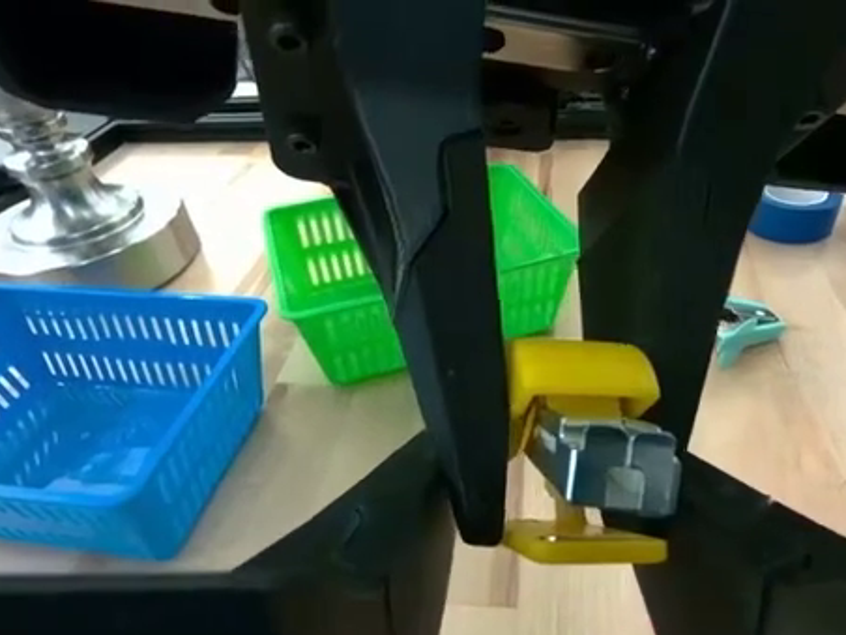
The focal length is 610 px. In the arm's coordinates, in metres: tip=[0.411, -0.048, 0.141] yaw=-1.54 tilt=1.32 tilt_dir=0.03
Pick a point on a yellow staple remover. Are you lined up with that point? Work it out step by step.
Yellow staple remover: pixel (586, 450)
Going straight down, the gripper lands: below the image
Offset right in the image ≈ 0.002 m
Offset up in the image ≈ -0.028 m, after correcting for the viewing angle (in raw pixels, the point is above the landing spot)
Image right, in the arm's axes = (cos(yaw), sin(yaw)) = (cos(-1.54), sin(-1.54)) = (0.031, -1.000)
Image up, in the arm's axes = (-sin(yaw), cos(yaw)) = (1.000, 0.031)
Move = offset right × image right + offset up × image up = 0.002 × (0.031, -1.000) + (-0.028) × (1.000, 0.031) = (-0.028, -0.003) m
Target = tip + move = (0.411, -0.048) + (-0.028, -0.003) = (0.383, -0.051) m
Distance to move = √((-0.028)² + (-0.003)²) = 0.028 m
Lined up (within 0.02 m)? 0.028 ≥ 0.02, so no
